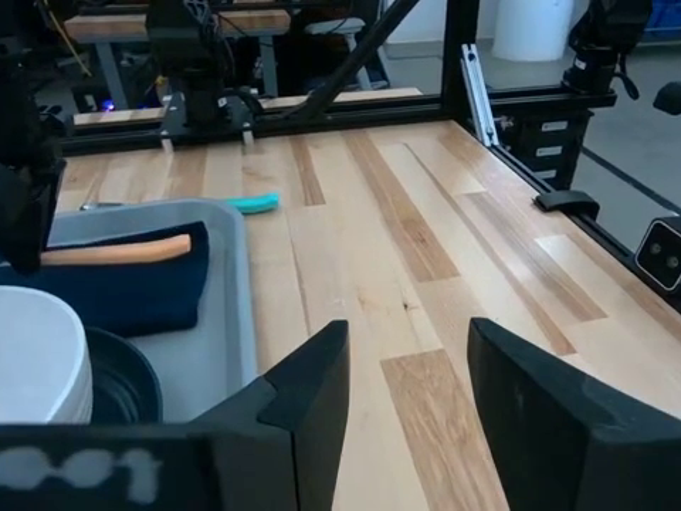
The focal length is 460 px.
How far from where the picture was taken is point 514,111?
0.719 metres

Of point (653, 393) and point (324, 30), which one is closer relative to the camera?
point (653, 393)

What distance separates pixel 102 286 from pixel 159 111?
455 mm

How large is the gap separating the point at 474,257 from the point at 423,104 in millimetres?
392

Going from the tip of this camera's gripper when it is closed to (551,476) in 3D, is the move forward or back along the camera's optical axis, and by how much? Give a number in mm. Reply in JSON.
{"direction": "back", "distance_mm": 42}

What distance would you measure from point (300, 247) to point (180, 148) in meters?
0.314

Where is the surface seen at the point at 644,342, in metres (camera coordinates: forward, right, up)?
(0.307, 0.215, -0.062)

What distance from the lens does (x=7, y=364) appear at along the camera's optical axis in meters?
0.258

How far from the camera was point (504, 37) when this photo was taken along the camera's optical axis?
12.451 feet

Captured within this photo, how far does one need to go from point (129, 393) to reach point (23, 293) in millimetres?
80

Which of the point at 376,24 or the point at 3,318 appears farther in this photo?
the point at 376,24

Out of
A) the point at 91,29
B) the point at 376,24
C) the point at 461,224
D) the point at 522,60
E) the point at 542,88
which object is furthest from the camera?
the point at 522,60

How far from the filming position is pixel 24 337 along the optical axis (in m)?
0.256

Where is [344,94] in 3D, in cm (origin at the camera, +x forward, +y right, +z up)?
(78.7, 0.7, 27.5)

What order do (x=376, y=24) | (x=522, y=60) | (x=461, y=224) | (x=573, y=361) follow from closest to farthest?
(x=573, y=361) < (x=461, y=224) < (x=376, y=24) < (x=522, y=60)

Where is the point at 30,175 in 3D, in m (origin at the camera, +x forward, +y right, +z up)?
(0.297, -0.192, 0.050)

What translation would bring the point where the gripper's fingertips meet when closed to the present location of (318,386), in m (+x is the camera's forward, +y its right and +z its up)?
(-0.037, -0.021, 0.000)

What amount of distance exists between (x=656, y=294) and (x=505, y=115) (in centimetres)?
45.3

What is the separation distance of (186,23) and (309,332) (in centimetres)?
42.1

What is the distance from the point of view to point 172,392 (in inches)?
11.73

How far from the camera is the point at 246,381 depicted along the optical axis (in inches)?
10.78

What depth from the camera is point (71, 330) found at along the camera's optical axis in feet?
0.784

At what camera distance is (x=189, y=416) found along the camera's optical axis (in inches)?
11.08

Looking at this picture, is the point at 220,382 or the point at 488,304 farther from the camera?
the point at 488,304

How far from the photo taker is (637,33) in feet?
2.233

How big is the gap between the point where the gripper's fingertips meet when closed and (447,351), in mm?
218

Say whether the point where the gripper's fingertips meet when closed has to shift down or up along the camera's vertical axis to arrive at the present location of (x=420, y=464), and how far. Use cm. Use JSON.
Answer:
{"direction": "down", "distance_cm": 9.5}
